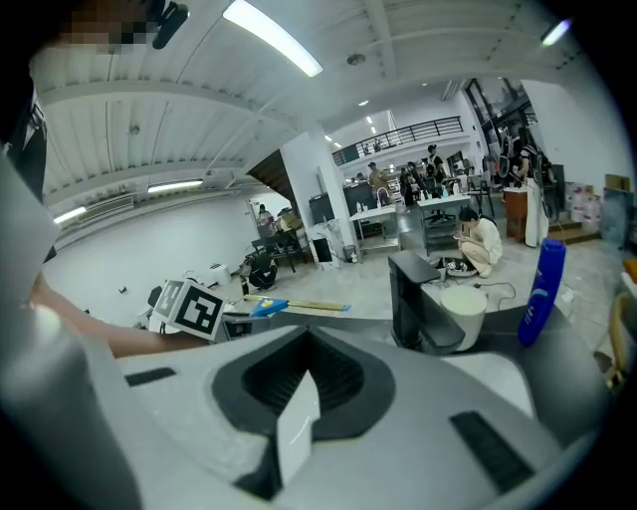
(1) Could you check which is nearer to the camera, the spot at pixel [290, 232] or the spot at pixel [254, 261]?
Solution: The spot at pixel [254, 261].
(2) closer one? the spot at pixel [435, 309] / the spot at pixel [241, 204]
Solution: The spot at pixel [435, 309].
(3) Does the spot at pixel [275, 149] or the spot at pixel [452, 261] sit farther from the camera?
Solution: The spot at pixel [275, 149].
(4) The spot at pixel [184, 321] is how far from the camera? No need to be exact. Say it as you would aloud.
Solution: Fifteen centimetres.
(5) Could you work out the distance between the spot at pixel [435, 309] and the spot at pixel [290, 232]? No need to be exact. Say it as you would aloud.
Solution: Three hundred one centimetres.
